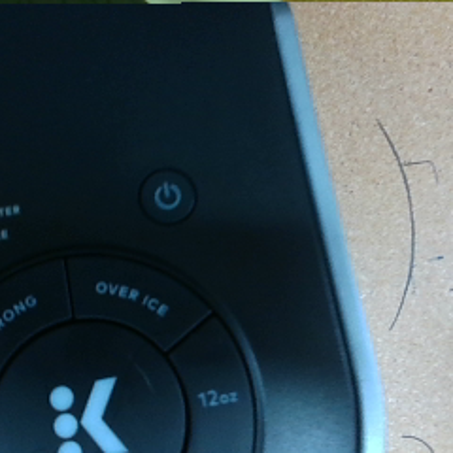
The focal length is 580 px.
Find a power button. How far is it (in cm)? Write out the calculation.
Position in the image: (167, 193)
Endpoints: (142, 205), (193, 187)
Apparent span = √((193 - 142)² + (205 - 187)²) = 54 px
Actual span ≈ 1.2 cm
Distance from the camera = focal length · actual span / apparent span = 580 · 1.2 / 54 = 12.9 cm
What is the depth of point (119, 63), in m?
0.127
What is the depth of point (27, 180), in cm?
12.2
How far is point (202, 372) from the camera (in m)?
0.116
